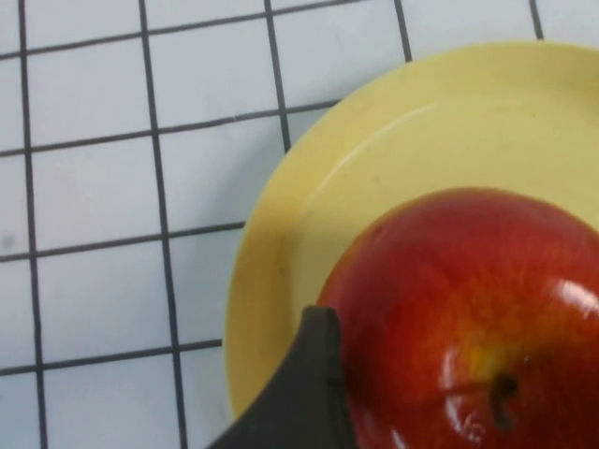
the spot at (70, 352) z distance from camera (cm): 19.7
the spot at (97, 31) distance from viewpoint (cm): 22.2
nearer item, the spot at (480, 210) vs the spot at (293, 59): spot at (480, 210)
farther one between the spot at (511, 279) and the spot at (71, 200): spot at (71, 200)
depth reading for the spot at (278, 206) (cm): 18.5
